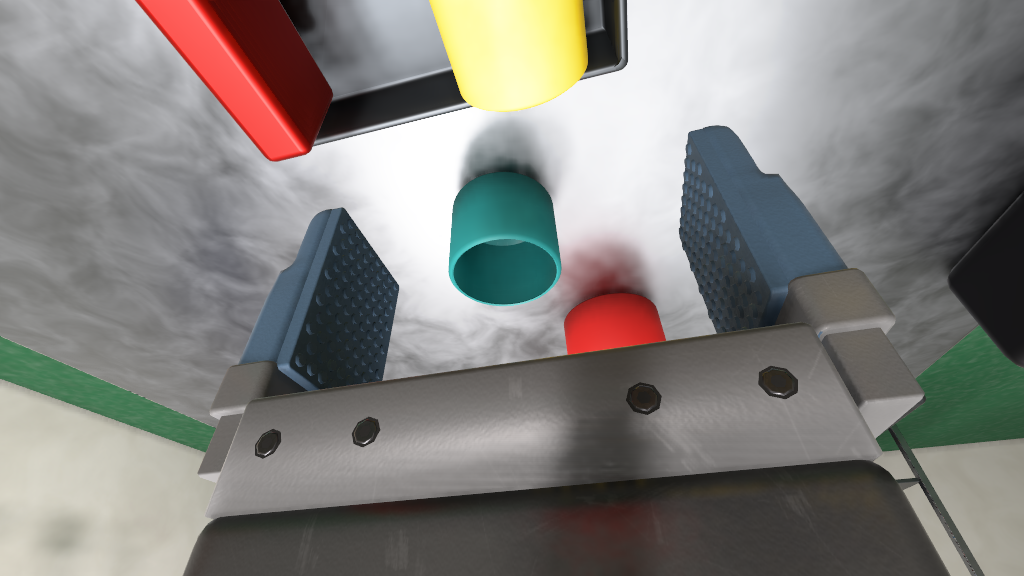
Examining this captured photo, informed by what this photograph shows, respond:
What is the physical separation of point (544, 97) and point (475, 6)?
0.167ft

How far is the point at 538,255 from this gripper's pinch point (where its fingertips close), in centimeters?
24.5

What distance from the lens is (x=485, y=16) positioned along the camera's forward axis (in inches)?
7.25

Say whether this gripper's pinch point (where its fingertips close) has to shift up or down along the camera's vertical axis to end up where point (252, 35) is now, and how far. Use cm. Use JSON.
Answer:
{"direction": "up", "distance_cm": 8.9}

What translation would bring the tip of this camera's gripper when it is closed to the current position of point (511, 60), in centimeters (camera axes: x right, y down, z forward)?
(-0.2, -8.5, 6.8)

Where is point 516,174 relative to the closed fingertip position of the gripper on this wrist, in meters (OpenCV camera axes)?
(0.001, -0.068, 0.204)

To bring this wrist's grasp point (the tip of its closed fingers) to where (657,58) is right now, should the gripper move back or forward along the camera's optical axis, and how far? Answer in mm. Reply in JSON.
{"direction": "forward", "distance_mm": 143}

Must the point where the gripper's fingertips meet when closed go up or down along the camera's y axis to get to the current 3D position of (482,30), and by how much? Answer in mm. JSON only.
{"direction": "up", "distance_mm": 93}

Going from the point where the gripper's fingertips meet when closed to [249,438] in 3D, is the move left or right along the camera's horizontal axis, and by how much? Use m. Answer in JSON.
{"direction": "left", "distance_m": 0.047}

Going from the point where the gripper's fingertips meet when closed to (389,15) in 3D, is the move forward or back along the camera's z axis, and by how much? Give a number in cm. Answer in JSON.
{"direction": "forward", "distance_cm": 11.4}

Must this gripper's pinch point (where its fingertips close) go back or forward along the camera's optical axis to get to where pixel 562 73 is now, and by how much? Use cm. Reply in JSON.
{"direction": "forward", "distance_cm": 7.9}

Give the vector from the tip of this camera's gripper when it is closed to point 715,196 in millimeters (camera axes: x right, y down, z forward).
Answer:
(43, 0, -34)

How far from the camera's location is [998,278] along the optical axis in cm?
39.7

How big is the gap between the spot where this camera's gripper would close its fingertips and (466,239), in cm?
17.6

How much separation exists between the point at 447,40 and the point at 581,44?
0.215ft

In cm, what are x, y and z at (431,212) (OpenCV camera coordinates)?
(-6.9, -6.5, 36.9)

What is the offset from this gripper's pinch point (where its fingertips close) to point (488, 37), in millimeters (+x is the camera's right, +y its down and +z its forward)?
(-13, -91, 61)

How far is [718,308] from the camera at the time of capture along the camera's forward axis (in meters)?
0.106

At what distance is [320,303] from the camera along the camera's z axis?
0.342 feet

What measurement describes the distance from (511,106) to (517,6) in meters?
0.044
